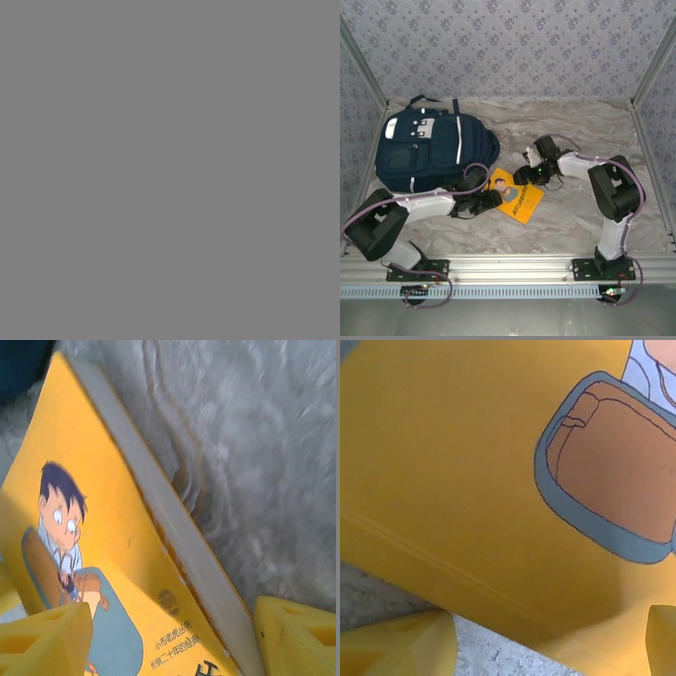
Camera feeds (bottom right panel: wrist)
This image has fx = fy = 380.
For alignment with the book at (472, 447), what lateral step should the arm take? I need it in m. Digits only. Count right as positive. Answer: -0.015
